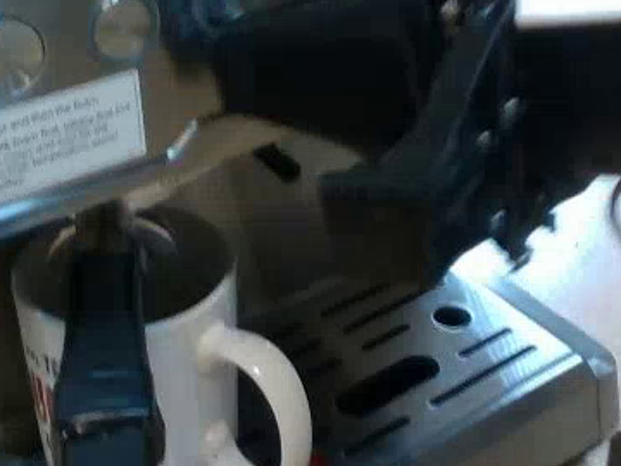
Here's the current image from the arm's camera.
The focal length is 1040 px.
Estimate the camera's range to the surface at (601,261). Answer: It's 63.9cm away.
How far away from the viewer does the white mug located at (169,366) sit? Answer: The camera is 36.3cm from the white mug located at (169,366).
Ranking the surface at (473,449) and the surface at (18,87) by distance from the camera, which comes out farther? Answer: The surface at (473,449) sits farther back.
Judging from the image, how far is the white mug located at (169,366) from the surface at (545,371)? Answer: The distance is about 19.1cm.
